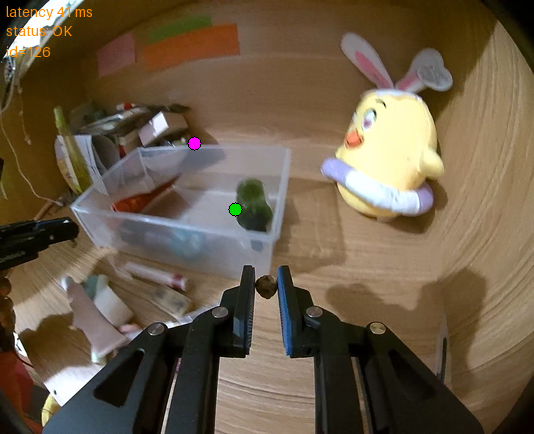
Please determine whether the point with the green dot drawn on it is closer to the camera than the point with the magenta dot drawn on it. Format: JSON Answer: {"estimate": true}
